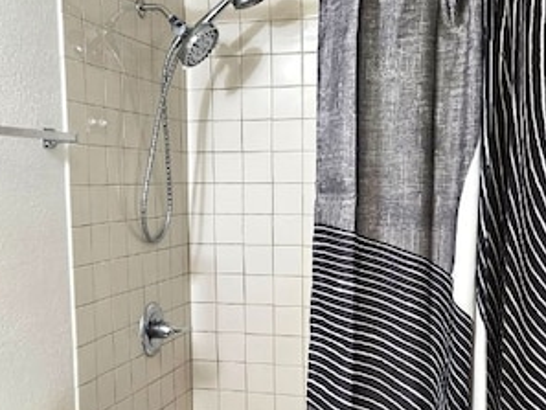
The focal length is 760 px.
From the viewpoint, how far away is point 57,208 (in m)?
2.01

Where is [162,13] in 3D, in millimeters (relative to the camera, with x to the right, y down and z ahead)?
(-364, -623, 2576)

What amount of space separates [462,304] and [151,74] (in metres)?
1.35

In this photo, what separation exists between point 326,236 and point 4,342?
82 centimetres

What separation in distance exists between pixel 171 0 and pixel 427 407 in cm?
167

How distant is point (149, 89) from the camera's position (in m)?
2.56

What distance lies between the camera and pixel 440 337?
6.03 ft

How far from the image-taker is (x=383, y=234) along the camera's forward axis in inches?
73.9

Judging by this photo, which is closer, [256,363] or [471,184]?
[471,184]

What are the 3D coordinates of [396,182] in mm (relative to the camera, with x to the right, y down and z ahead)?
(300, -51, 1866)

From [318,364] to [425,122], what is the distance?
25.7 inches

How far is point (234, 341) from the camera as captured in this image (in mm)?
2847

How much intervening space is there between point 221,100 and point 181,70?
18cm

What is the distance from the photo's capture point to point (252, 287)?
2.82 meters

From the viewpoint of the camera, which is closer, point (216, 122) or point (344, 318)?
point (344, 318)

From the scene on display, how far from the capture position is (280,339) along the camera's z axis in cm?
280

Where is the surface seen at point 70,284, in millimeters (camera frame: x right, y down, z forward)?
(-555, 218, 2066)

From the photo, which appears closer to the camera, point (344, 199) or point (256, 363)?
point (344, 199)

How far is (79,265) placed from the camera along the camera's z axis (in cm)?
210

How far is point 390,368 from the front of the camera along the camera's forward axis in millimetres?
1880

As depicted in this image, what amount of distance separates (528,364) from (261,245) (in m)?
1.22
